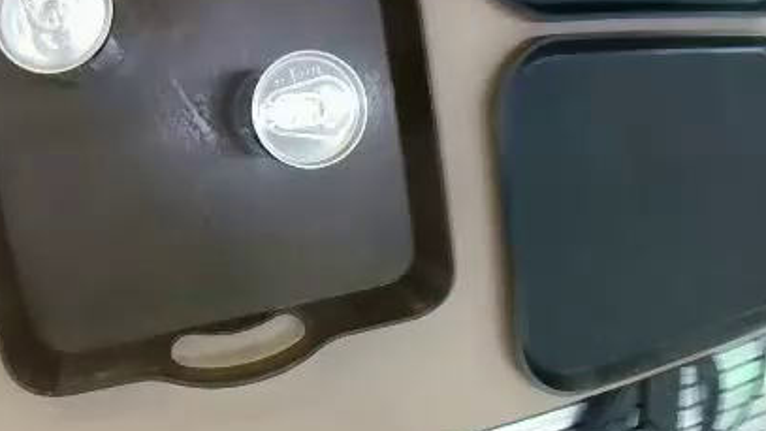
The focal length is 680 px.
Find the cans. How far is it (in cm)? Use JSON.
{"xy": [309, 110], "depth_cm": 28.6}
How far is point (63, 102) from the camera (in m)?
0.363
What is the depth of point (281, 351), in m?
0.433
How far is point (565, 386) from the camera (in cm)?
49.8
